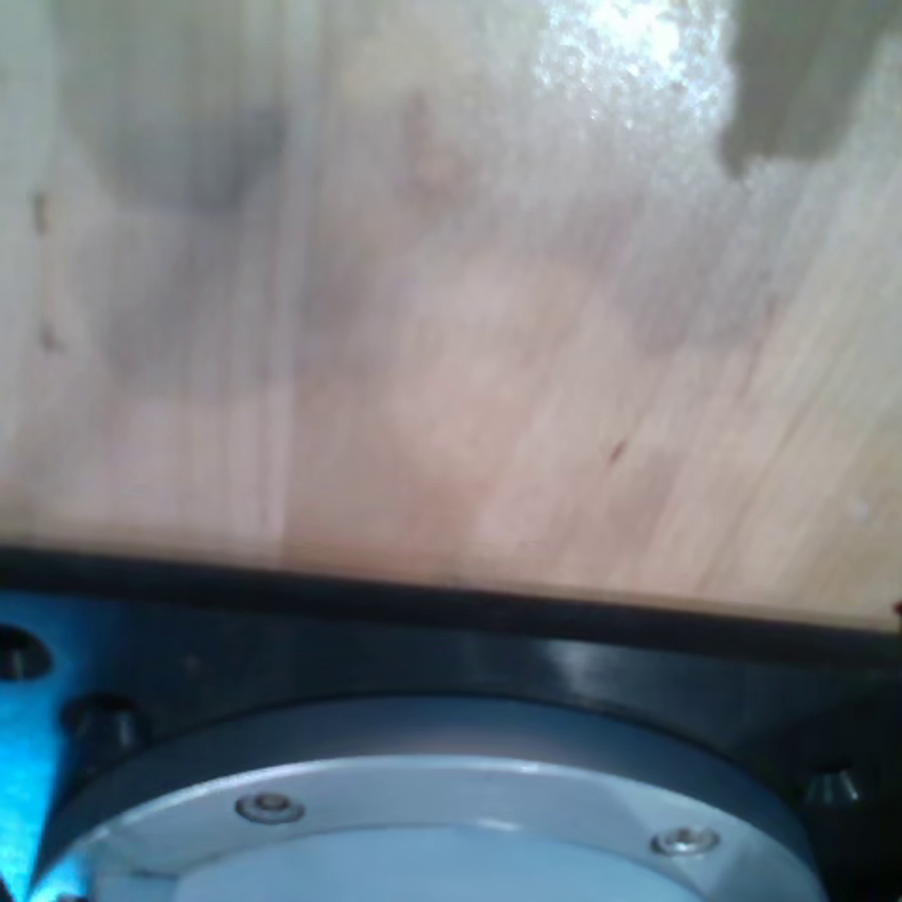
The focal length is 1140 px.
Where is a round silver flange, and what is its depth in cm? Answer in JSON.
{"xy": [427, 799], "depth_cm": 14.1}
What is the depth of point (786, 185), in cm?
10.0
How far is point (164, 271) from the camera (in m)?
0.107
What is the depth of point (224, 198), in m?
0.102
